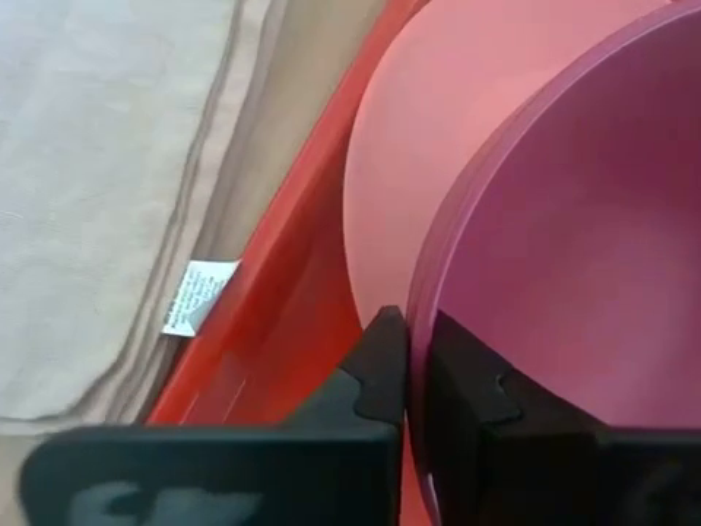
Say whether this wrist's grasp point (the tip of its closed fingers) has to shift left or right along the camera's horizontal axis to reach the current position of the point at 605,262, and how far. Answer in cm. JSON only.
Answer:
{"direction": "right", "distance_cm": 5.6}

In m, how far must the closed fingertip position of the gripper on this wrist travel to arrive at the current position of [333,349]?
0.07

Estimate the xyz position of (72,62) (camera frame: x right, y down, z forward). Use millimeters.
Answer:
(-92, -66, 158)

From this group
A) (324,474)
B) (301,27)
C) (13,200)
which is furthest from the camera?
(301,27)

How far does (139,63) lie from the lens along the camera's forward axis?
0.16 metres

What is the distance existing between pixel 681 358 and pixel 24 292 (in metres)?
0.19

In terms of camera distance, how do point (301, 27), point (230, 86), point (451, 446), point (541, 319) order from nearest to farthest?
point (451, 446) → point (541, 319) → point (230, 86) → point (301, 27)

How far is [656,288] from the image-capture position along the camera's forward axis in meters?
0.13

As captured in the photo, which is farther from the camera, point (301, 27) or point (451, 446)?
point (301, 27)

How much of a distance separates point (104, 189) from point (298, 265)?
0.07m

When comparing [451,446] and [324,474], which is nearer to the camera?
[324,474]

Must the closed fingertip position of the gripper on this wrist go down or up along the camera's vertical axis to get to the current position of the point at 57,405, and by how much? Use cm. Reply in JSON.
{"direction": "down", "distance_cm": 2.0}

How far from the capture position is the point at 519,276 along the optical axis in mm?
119

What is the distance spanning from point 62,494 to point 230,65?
161 mm

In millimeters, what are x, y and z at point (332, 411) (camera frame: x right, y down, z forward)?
(-2, 20, 63)

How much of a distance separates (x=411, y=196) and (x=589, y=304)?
71mm

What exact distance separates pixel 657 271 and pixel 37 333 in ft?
0.58

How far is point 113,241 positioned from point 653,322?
0.536 feet

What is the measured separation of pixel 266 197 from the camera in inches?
6.93

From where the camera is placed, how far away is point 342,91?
0.17 metres

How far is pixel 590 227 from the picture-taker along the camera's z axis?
0.12 meters

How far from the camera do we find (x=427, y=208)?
173 millimetres

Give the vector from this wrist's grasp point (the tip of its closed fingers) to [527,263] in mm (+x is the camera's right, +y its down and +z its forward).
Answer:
(32, -18, 10)

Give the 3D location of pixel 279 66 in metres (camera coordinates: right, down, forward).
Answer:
(-0.028, -0.077, 0.186)

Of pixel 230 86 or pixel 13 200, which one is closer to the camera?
pixel 13 200

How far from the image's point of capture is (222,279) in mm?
151

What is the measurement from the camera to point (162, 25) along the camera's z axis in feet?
0.55
